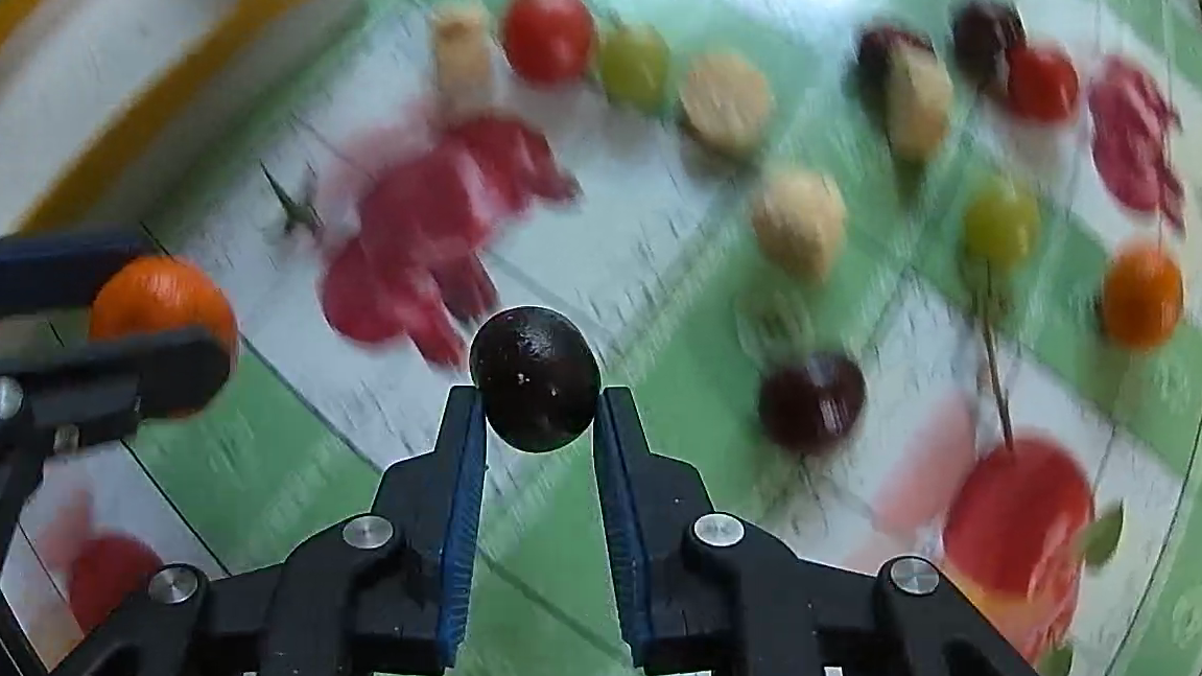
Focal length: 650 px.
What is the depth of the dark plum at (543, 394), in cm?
12.5
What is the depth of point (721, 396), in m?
0.16
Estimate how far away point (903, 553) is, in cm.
13.8
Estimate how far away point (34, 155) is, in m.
0.24
